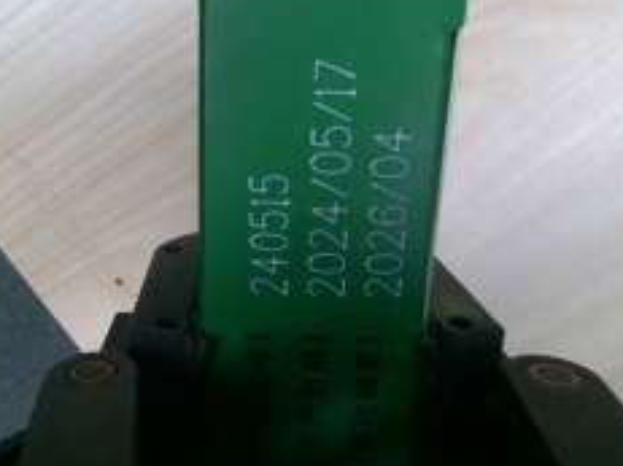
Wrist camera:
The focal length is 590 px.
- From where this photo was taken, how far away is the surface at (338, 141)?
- Looks like 7.3 centimeters.
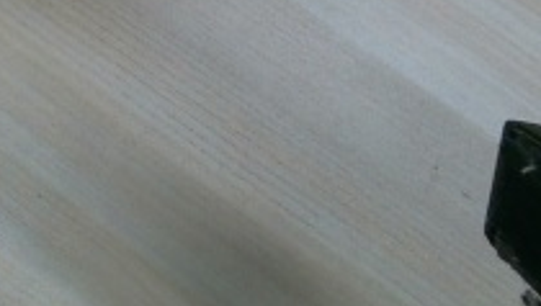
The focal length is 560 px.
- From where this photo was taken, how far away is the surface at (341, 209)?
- Looks like 15.2 centimeters.
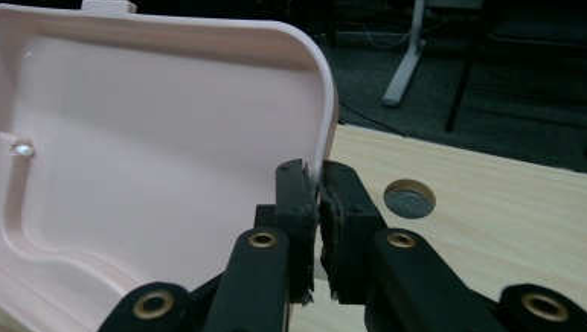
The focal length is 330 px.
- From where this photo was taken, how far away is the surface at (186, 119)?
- Looks like 17.6 centimeters.
